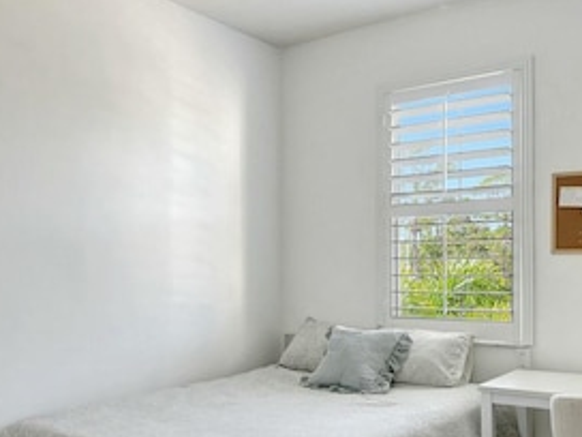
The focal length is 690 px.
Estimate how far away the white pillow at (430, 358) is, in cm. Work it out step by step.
Edge pixels: (399, 367), (472, 367)
True span ≈ 35.2 cm
Span in pixels = 472 - 399 = 73 px
Distance from the camera = focal length × true span / span in pixels = 690 × 35.2 / 73 = 332.7 cm
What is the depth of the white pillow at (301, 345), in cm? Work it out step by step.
Edge pixels: (318, 319), (294, 371)
True span ≈ 31.6 cm
Span in pixels = √((318 - 294)² + (371 - 319)²) = 57 px
Distance from the camera = focal length × true span / span in pixels = 690 × 31.6 / 57 = 382.5 cm
